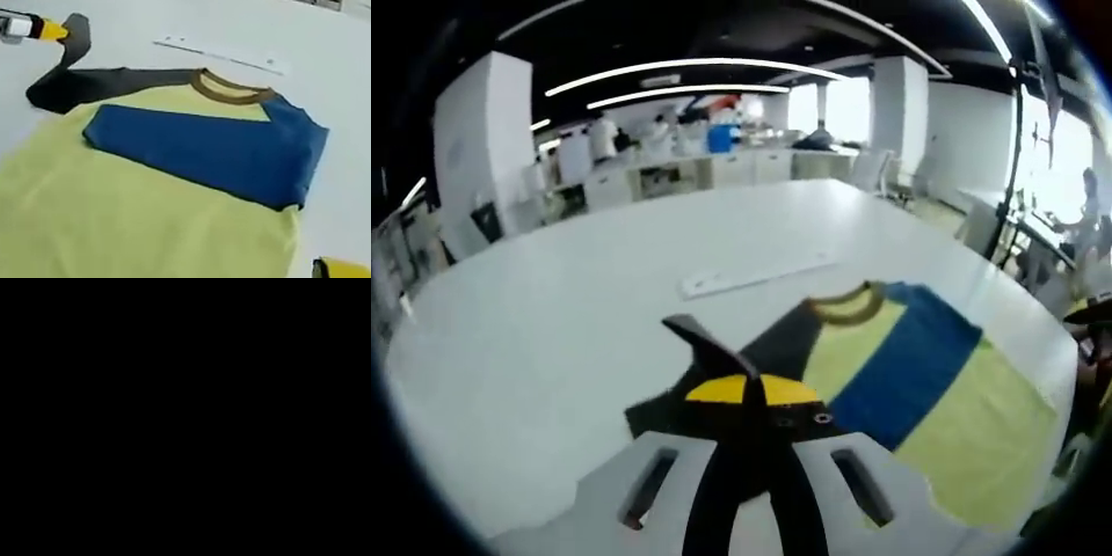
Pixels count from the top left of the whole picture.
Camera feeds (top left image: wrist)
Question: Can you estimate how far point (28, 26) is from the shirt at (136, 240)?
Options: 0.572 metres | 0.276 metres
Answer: 0.276 metres

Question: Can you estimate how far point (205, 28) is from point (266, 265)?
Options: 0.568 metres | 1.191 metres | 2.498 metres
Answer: 0.568 metres

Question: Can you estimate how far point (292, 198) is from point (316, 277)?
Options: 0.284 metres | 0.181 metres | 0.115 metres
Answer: 0.181 metres

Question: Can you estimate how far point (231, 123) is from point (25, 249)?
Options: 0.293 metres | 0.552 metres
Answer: 0.293 metres

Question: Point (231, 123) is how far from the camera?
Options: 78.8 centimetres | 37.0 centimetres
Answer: 37.0 centimetres

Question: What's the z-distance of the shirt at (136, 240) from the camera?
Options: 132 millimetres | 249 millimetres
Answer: 249 millimetres

